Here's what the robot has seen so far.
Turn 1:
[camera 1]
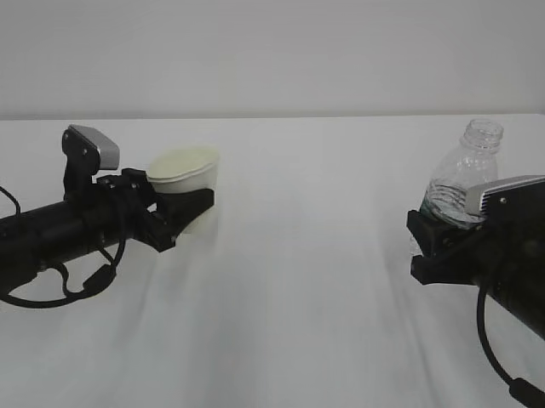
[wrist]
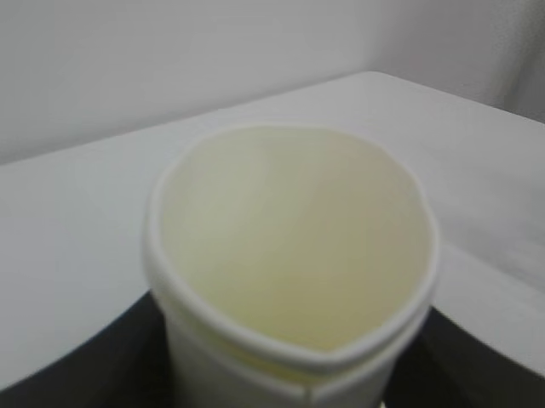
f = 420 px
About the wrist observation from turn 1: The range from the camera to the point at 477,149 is 51.0cm.
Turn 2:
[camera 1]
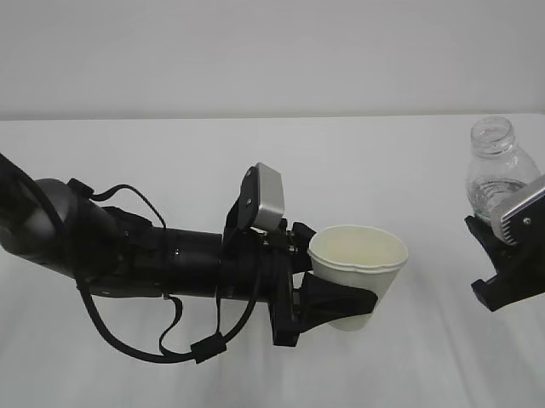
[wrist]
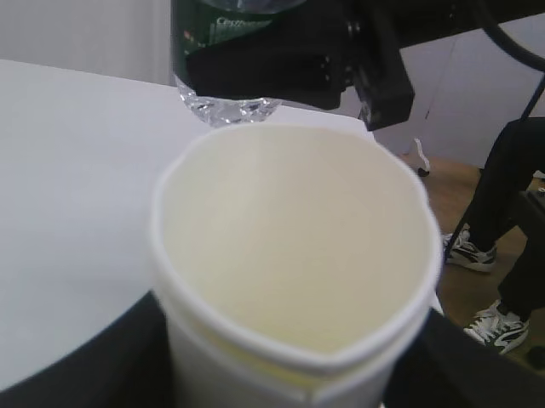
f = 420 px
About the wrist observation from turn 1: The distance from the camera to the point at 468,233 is 36.0cm.
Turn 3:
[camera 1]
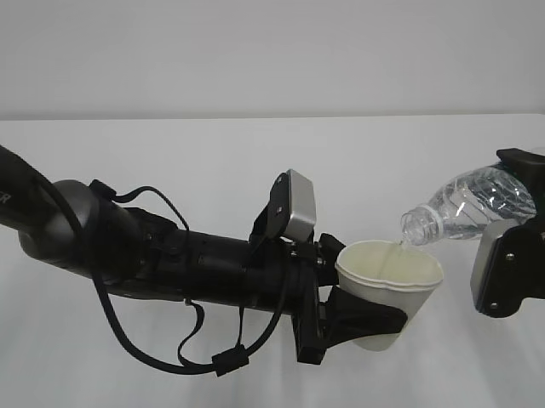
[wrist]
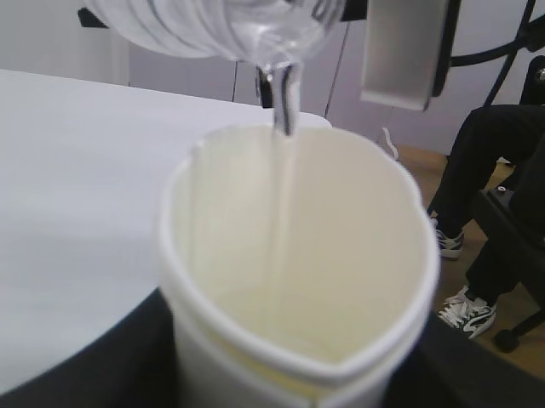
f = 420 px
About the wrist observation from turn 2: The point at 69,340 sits 22.3cm from the camera.
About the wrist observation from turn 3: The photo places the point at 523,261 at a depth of 29.5cm.
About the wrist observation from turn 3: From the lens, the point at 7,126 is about 39.6cm away.
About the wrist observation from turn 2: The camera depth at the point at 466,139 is 208.1cm.
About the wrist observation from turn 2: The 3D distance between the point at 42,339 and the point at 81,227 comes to 9.5cm.
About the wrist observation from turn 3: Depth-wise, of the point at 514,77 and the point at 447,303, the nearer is the point at 447,303.
